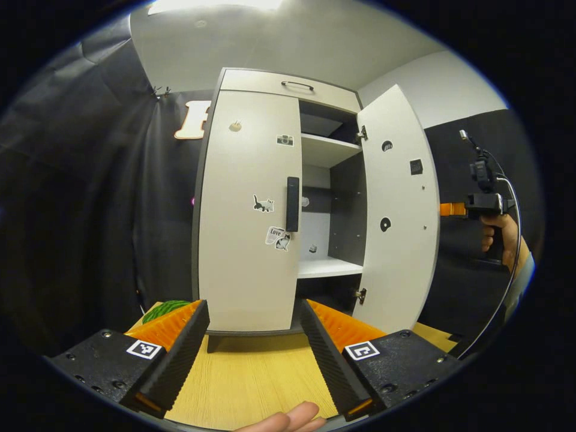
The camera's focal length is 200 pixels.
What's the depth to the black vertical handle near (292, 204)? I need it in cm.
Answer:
42.0 centimetres
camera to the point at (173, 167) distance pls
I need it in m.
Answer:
0.706 metres
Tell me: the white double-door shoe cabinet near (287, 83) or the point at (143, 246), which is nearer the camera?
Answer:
The white double-door shoe cabinet near (287, 83)
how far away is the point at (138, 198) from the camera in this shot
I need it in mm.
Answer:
655 millimetres
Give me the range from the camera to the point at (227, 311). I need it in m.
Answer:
0.402 metres
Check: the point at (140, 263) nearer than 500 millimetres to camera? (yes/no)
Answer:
No
